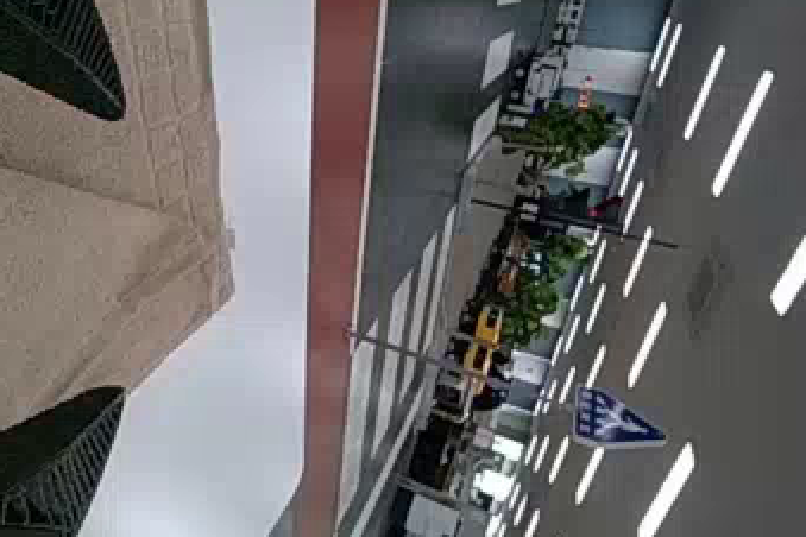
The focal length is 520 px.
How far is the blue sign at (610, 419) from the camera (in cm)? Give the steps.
Real size ≈ 42.9 cm
Endpoints: (576, 416), (650, 423)
Apparent size = √((650 - 576)² + (423 - 416)²) = 74 px
Depth = focal length × real size / apparent size = 520 × 42.9 / 74 = 301.5 cm
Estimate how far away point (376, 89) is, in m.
3.124
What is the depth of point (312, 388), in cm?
356.4
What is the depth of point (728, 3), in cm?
722.4
